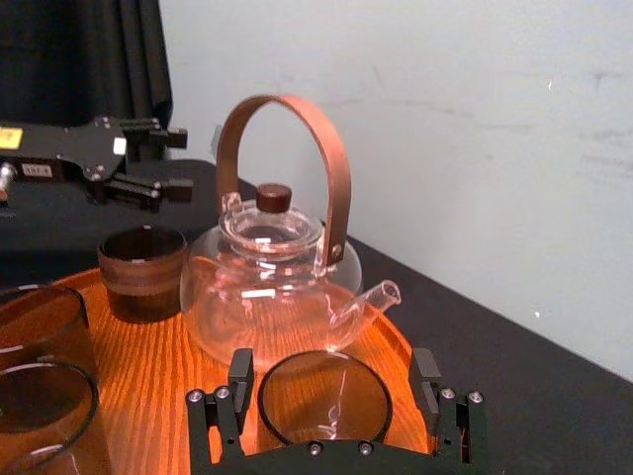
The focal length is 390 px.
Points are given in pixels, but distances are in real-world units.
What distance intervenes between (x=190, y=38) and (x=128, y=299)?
67.8 centimetres

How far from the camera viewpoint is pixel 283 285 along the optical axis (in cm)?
26.2

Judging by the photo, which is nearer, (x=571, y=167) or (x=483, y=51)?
(x=571, y=167)

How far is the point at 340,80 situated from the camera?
50.1 cm

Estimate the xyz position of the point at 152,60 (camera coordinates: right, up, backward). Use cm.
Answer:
(-37.8, 41.7, -88.2)

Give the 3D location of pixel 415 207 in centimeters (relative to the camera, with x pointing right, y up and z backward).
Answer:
(11.3, 4.2, -45.3)

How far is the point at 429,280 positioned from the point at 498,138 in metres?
0.167

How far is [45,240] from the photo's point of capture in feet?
1.481

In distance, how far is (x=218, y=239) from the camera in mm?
295

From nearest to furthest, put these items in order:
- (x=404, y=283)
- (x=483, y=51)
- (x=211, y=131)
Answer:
(x=483, y=51), (x=404, y=283), (x=211, y=131)

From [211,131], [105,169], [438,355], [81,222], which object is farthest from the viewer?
[211,131]

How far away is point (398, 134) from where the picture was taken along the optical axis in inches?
17.75

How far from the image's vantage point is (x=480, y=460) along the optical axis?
0.133 metres

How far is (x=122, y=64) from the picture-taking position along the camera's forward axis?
34.21 inches

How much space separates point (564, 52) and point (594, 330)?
23.3cm

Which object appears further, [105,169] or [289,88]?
[289,88]

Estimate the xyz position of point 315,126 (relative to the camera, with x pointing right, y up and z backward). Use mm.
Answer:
(-2, 71, -235)

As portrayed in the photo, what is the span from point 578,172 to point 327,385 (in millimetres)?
271

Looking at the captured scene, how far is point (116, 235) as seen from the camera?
1.103 ft

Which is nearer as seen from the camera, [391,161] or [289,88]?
[391,161]

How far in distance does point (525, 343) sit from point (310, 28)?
18.22 inches

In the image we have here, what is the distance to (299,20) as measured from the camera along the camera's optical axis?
53.5 centimetres

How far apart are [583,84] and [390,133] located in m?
0.199
